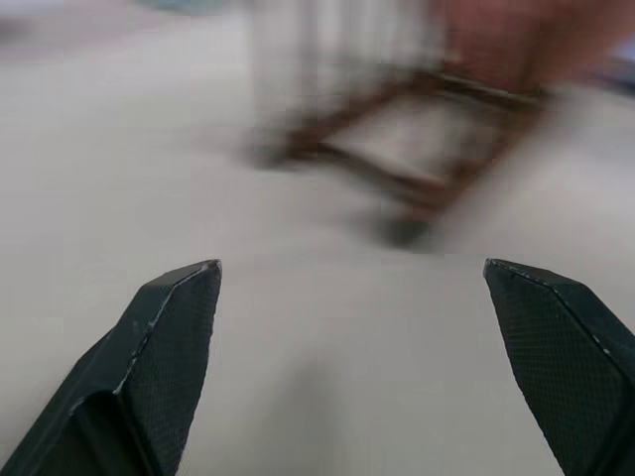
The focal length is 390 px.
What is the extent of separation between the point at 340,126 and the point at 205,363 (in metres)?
0.209

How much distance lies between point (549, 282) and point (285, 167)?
0.175 metres

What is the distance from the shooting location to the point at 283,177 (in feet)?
0.739

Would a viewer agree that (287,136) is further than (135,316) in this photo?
Yes

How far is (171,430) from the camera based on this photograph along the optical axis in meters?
0.069

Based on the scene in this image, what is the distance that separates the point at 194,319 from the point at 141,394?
0.079 ft

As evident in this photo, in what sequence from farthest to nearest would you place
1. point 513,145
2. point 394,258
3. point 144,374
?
point 513,145 → point 394,258 → point 144,374

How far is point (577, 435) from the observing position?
6.7 centimetres

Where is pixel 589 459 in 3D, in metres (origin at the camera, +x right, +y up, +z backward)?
(0.045, -0.036, -0.064)

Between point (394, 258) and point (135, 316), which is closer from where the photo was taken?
point (135, 316)

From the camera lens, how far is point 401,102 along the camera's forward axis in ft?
0.990

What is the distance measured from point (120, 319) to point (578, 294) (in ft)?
0.273

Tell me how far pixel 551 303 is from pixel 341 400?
74mm

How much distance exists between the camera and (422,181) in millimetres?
204

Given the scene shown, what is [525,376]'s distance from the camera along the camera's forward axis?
8.4 centimetres

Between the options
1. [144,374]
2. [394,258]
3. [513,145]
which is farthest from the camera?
[513,145]

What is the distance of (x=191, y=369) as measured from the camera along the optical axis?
8.0 centimetres

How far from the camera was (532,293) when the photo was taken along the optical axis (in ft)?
0.267

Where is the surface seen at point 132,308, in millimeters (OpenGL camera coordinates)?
(-33, -12, -70)

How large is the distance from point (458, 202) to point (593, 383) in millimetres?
153

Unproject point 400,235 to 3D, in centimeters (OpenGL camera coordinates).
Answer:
(4.0, 0.3, -19.1)

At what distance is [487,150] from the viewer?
23.1 centimetres

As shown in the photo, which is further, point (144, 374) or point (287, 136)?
point (287, 136)
